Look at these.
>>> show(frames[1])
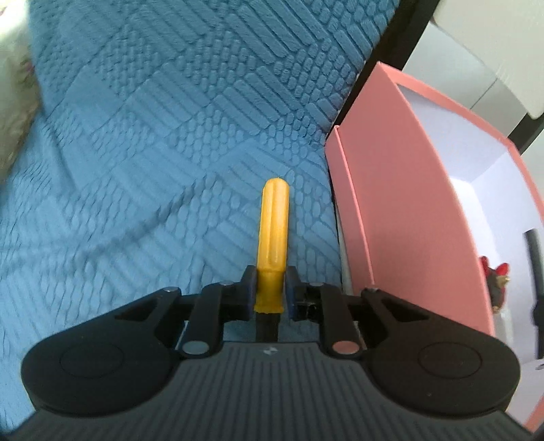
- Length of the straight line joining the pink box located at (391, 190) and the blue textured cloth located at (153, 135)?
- The distance is about 9.2 inches.
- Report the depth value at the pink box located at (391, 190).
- 6.4 inches, roughly.
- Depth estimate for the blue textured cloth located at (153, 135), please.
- Roughly 9.4 inches.
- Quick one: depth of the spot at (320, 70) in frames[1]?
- 8.9 inches or so.
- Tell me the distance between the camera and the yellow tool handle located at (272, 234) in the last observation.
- About 5.9 inches.
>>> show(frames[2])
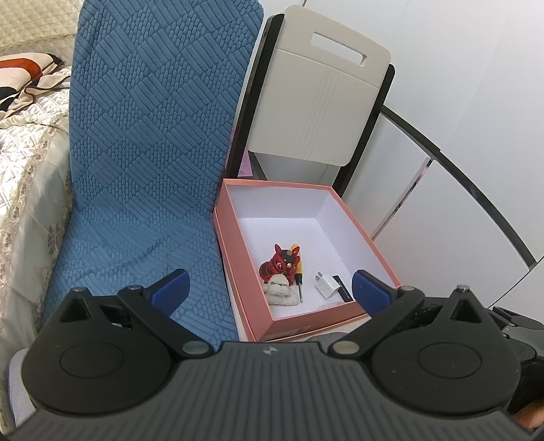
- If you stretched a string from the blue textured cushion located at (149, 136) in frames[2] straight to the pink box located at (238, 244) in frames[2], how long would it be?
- 11.9 inches
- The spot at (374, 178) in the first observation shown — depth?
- Roughly 7.2 inches.
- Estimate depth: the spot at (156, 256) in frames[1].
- 7.3 inches.
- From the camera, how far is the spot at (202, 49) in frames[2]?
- It's 15.8 inches away.
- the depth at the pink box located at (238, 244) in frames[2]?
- 18.1 inches from the camera.
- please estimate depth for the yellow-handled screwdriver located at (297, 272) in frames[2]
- 21.5 inches.
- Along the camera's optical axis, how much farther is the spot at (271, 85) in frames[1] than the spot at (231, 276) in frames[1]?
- The spot at (271, 85) in frames[1] sits 2.1 inches further back.
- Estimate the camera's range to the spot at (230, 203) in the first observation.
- The depth is 8.8 inches.
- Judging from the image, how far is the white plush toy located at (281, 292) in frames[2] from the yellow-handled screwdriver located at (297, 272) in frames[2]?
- About 3.1 inches.
